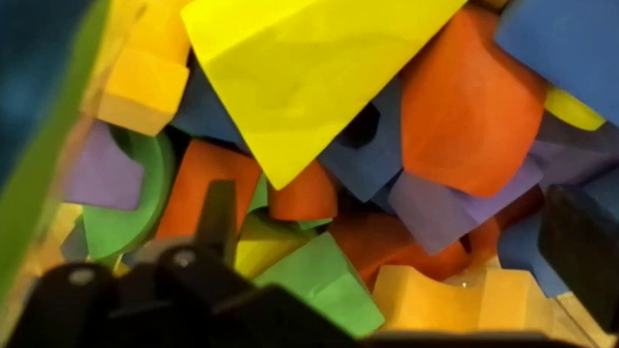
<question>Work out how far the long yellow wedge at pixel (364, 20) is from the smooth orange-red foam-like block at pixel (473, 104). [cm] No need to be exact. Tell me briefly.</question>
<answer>Best guess: 5 cm.</answer>
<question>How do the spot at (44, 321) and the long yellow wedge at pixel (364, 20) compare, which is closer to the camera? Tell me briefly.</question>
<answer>Looks like the spot at (44, 321).</answer>
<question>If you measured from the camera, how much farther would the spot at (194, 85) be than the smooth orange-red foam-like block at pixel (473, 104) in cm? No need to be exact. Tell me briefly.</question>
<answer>by 4 cm</answer>
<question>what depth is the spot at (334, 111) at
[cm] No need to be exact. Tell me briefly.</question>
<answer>Estimated at 20 cm.</answer>
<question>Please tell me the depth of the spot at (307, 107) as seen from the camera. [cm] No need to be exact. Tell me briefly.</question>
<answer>20 cm or so.</answer>
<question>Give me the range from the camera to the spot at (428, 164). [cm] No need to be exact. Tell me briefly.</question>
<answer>19 cm.</answer>
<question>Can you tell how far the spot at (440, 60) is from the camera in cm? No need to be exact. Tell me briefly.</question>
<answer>Roughly 19 cm from the viewpoint.</answer>
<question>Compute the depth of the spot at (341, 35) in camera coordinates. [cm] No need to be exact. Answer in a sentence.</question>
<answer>It's 18 cm away.</answer>
